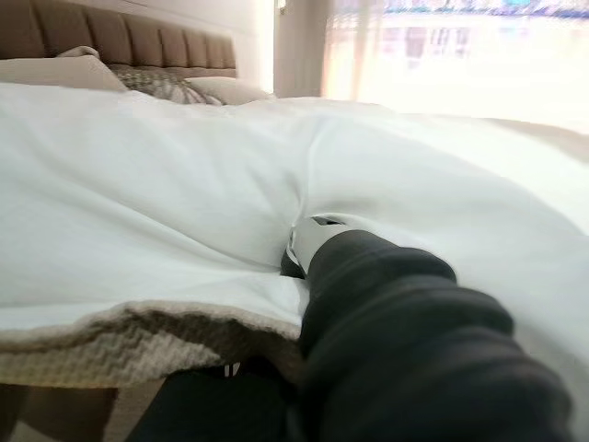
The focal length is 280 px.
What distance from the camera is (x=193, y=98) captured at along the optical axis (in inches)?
48.43
